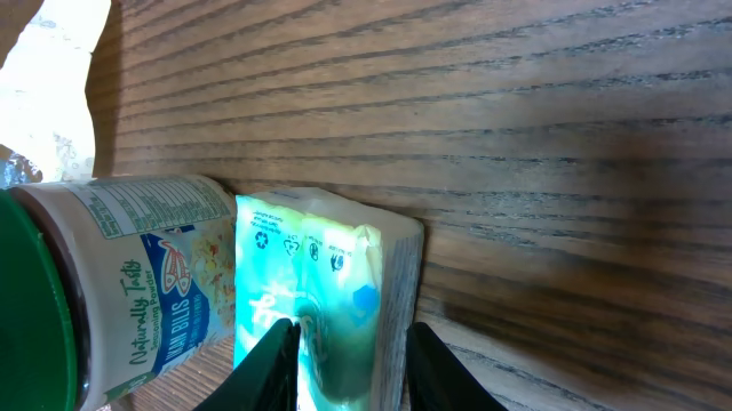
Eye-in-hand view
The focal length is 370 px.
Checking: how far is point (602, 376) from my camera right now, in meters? 0.088 m
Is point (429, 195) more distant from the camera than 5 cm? yes
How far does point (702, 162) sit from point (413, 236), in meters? 0.062 m
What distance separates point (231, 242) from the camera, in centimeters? 12.2 cm
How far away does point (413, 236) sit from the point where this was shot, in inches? 3.8 in
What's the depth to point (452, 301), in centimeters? 10.4 cm
